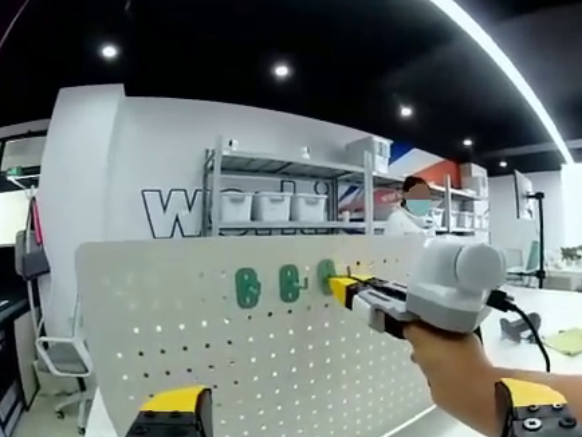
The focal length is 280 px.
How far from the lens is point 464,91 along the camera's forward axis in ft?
9.202

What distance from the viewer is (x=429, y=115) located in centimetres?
350.7

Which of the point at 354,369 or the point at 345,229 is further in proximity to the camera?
the point at 345,229

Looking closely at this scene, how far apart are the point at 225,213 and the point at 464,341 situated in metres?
2.086

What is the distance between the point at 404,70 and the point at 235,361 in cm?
319.7

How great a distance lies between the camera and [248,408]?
0.946 feet

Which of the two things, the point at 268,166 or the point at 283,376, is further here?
the point at 268,166

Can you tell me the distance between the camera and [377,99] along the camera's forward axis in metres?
3.230

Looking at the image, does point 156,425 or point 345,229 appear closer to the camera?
point 156,425

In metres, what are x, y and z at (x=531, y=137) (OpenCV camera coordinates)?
(4.004, -1.615, 3.458)

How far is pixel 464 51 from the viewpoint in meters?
2.089

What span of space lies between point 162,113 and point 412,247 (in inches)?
109.07

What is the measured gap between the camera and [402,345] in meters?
0.405

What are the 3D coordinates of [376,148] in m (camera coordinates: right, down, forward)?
(0.902, -0.791, 2.957)

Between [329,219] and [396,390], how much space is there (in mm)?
2876

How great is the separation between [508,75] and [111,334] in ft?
9.370

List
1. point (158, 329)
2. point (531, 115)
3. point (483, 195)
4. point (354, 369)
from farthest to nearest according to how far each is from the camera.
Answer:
point (483, 195), point (531, 115), point (354, 369), point (158, 329)

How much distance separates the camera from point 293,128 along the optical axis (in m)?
3.138

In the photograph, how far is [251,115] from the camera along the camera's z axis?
291.7 centimetres

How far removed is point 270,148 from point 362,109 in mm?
1409

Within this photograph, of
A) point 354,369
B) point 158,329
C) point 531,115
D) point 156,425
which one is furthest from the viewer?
point 531,115

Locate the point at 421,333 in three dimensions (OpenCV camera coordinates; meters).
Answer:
(0.121, 0.107, 0.230)

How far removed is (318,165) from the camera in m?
2.615
